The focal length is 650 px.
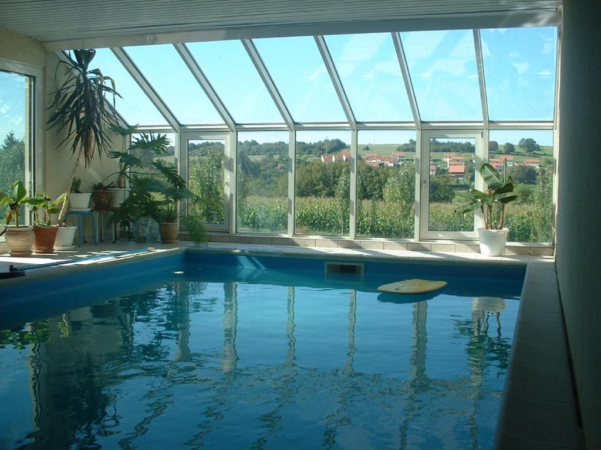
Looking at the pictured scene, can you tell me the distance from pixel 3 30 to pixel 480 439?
9458 millimetres

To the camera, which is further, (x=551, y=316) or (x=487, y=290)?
(x=487, y=290)

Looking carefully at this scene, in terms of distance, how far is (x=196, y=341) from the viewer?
5770 millimetres

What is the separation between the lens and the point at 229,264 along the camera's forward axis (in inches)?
438

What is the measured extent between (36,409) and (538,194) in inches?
371

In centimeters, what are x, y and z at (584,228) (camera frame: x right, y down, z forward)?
(137, 2, 312)

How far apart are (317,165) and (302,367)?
7.86 m

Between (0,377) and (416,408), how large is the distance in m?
2.94

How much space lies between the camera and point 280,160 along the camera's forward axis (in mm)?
12734

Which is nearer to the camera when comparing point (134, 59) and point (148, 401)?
point (148, 401)

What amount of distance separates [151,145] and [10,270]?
501 centimetres

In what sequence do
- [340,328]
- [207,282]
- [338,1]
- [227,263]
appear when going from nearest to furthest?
[340,328]
[338,1]
[207,282]
[227,263]

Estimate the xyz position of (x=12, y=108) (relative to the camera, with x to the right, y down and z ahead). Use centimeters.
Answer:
(-458, -185, 1033)

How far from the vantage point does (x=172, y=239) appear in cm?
1227

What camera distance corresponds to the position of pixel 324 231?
40.9 ft

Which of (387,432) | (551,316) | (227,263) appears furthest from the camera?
(227,263)

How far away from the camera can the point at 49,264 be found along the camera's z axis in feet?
27.8

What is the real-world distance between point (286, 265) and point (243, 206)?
8.45 ft

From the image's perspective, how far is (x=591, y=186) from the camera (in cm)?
277

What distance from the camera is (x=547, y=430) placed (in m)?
2.76

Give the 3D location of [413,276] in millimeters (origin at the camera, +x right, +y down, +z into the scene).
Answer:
(1743, 802, 10016)

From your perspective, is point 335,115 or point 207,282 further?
point 335,115

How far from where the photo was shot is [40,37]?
1026 centimetres
